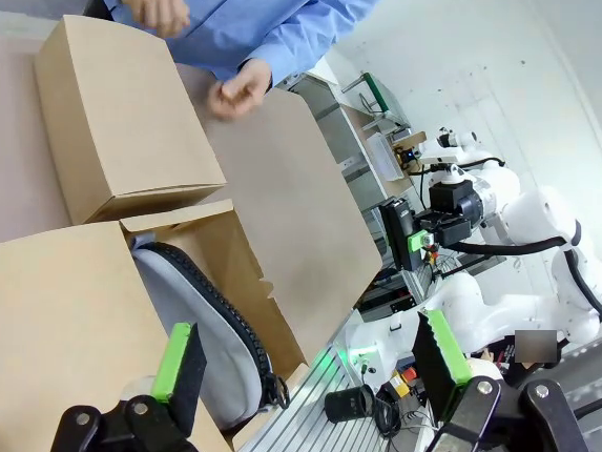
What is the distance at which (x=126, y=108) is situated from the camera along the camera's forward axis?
372 mm

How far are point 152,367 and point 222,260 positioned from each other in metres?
0.240

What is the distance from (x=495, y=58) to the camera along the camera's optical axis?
9.656ft

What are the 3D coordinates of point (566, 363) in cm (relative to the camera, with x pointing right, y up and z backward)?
(285.0, -145.1, -318.8)

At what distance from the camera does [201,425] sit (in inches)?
11.69

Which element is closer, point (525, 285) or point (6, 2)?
point (6, 2)

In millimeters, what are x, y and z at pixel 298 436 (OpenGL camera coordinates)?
(-2, -451, -732)

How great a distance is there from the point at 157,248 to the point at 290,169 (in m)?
0.541

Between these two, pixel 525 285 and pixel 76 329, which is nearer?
pixel 76 329

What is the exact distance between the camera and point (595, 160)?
274.7 centimetres

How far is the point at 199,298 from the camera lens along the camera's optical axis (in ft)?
1.141

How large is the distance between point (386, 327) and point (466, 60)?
2.976m

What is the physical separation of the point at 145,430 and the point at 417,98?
3.626 m

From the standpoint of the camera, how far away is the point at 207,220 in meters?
0.502

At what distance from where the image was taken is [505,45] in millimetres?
2878

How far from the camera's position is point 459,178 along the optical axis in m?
0.612

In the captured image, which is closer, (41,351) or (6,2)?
(41,351)

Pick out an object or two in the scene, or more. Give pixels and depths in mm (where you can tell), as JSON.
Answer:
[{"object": "box", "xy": [230, 257], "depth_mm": 502}, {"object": "pouch", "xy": [202, 333]}]
